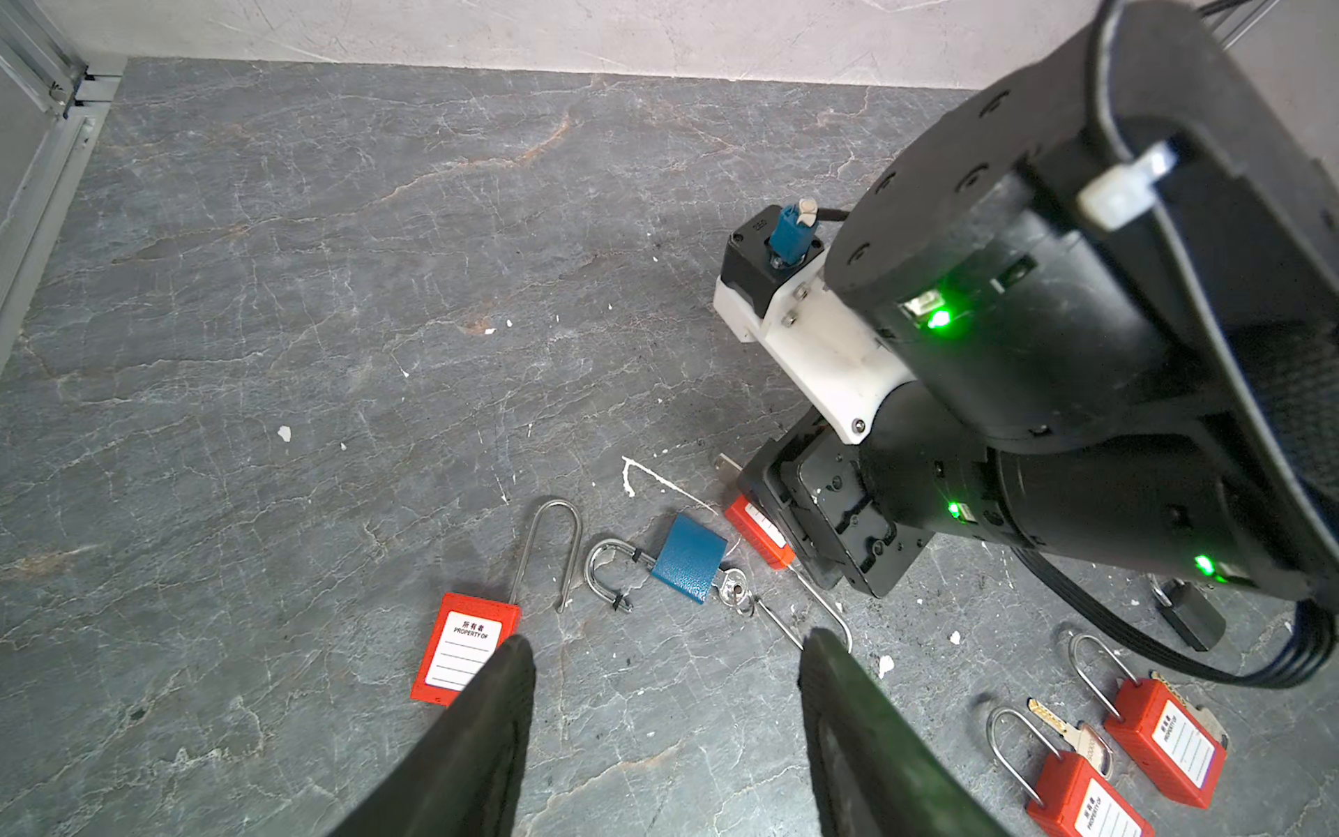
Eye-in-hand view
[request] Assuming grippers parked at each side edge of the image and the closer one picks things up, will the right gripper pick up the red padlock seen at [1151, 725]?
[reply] yes
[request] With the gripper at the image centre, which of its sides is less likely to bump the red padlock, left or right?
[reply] left
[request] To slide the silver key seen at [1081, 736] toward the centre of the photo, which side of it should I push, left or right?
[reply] right
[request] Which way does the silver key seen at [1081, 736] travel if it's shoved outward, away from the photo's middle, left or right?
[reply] right
